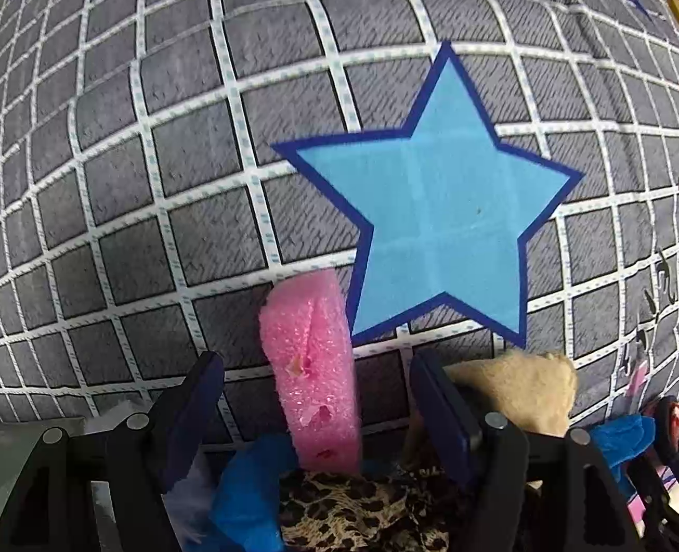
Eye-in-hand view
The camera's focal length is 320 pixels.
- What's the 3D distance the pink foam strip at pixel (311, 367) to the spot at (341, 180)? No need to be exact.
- 3 in
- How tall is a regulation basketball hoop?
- A regulation basketball hoop is about 3.05 metres (10 feet) high.
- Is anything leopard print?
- Yes, there is a leopard-print item at the bottom.
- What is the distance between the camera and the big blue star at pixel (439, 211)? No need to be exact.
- 5 in
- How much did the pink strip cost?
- Can't tell from the photo.
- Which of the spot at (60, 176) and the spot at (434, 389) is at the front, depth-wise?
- The spot at (434, 389)
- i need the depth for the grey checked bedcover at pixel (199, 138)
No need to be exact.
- 5 in
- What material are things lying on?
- Fabric
